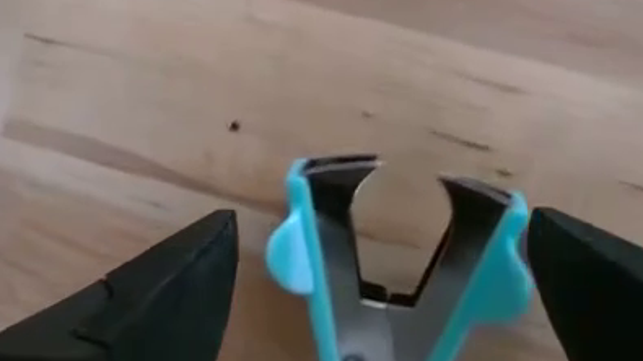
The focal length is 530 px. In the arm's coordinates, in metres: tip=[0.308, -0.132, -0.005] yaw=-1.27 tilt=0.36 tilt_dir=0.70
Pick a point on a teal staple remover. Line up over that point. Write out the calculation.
Teal staple remover: pixel (388, 334)
Going straight down, the gripper lands at: (393, 222)
Error right in the picture: about -0.001 m
Error up in the picture: about -0.019 m
Picture right, in the arm's axes = (cos(yaw), sin(yaw)) = (cos(-1.27), sin(-1.27)) = (0.296, -0.955)
Picture up, in the arm's axes = (-sin(yaw), cos(yaw)) = (0.955, 0.296)
Move = error right * picture right + error up * picture up = -0.001 * (0.296, -0.955) + (-0.019) * (0.955, 0.296) = (-0.018, -0.005) m
Target = tip + move = (0.308, -0.132) + (-0.018, -0.005) = (0.290, -0.137) m
Distance to move = sqrt((-0.018)^2 + (-0.005)^2) = 0.019 m
Lined up before moving (within 0.02 m)? 0.019 < 0.02, so yes
